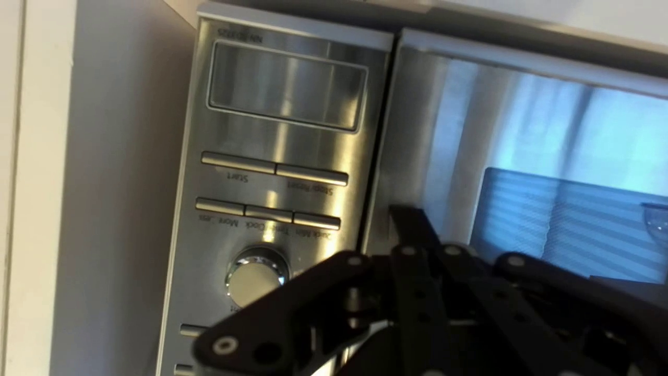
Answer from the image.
straight-line distance the button panel at (276, 144) to the microwave door at (511, 141): 106 mm
real distance the surface at (514, 316) to the surface at (231, 37): 147 mm
the button panel at (276, 144) depth (from camera): 170 mm
direct distance the surface at (369, 346)–the surface at (524, 276): 55 mm
